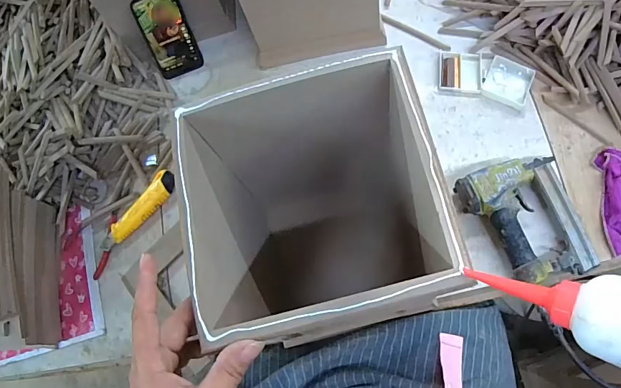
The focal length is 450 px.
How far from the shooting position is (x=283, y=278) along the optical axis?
1.923 ft

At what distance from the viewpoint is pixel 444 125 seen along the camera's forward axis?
0.628 m

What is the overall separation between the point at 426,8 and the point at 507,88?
0.204 meters

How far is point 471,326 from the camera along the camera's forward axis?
513 mm

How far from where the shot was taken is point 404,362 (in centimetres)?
50.5

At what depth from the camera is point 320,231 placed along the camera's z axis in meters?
0.608

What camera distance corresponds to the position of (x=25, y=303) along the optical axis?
54.2cm

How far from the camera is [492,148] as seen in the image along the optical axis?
60.8cm

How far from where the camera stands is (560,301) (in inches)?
8.82

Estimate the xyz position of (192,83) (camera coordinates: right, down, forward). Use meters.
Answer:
(-0.202, -0.188, 0.715)

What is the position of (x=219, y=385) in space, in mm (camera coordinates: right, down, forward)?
(-67, 128, 280)

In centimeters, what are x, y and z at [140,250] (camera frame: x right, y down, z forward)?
(-26.2, 7.8, 63.9)

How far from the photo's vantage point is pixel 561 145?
0.586 m
